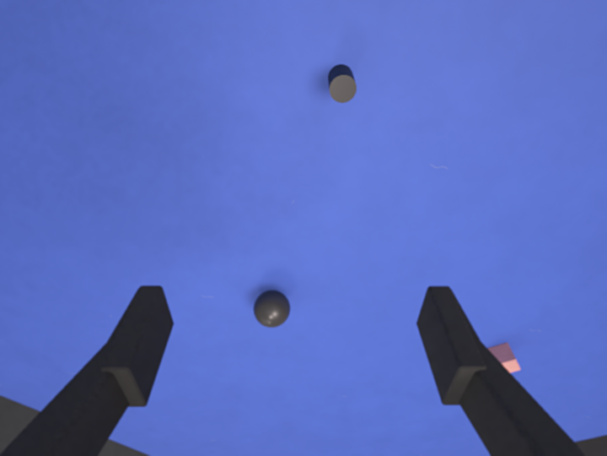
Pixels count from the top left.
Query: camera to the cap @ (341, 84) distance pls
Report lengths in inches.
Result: The camera is 9.4 in from the cap @ (341, 84).
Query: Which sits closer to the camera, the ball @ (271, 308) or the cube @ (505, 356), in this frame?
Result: Closer: the ball
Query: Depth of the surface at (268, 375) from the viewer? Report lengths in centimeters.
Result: Estimated at 51.4 cm.
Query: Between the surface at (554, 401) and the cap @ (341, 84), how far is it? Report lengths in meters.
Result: 0.590 m
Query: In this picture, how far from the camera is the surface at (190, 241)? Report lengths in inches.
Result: It's 14.2 in away.
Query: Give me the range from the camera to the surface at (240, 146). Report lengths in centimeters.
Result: Close to 29.6 cm.
